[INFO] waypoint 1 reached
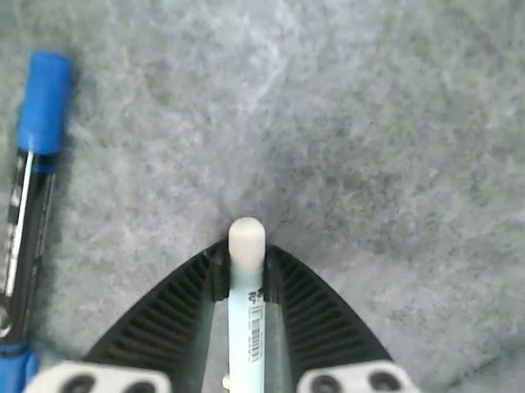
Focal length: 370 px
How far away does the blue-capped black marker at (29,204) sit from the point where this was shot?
111 millimeters

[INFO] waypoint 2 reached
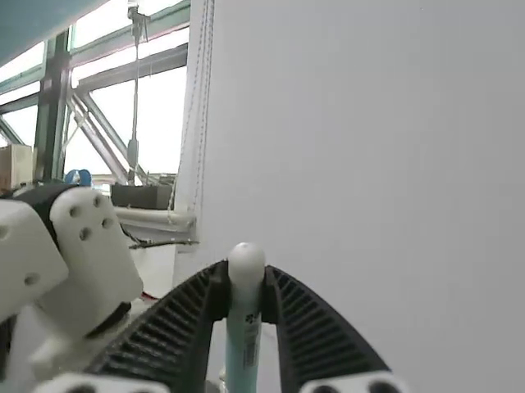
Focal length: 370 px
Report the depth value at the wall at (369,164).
462 millimeters

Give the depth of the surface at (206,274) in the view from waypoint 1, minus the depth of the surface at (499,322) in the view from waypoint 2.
-276 millimeters

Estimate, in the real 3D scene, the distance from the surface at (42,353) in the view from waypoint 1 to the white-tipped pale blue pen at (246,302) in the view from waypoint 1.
80 millimeters

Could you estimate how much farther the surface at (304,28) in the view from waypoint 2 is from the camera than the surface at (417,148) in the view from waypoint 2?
99 millimeters

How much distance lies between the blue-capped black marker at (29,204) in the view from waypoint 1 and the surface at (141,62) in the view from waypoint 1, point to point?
54 millimeters

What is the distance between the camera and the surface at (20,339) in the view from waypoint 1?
126 millimeters

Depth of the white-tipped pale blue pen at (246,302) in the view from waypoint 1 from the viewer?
124 millimeters

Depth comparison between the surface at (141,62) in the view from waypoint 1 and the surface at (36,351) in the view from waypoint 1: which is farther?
the surface at (36,351) in the view from waypoint 1

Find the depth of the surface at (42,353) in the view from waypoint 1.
136 millimeters

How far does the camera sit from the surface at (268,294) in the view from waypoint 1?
116 millimeters

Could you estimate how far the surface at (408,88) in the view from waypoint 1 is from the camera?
104 millimeters

